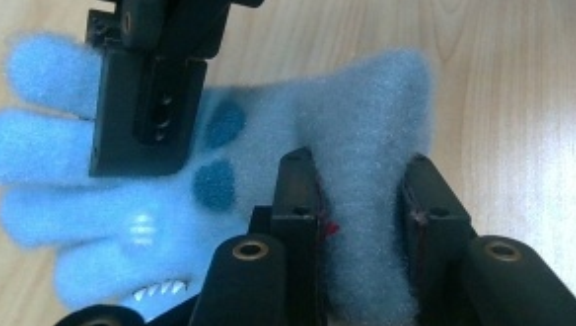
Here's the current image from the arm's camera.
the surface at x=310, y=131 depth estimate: 0.093 meters
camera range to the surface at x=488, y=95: 0.200 meters
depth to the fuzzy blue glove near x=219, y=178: 0.101 meters
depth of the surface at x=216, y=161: 0.102 meters
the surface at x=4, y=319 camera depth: 0.229 meters
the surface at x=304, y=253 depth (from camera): 0.070 meters
